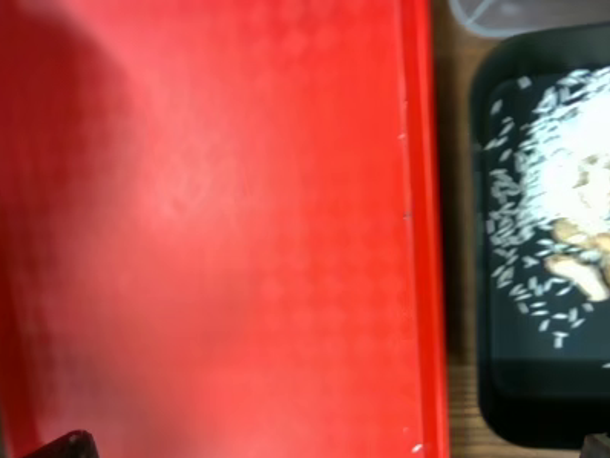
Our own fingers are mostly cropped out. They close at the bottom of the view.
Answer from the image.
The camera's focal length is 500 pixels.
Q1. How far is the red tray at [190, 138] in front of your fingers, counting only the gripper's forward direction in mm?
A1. Around 223 millimeters to go.

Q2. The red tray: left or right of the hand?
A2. Should be left.

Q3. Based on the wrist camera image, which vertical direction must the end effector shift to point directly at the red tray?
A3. Direction: up.

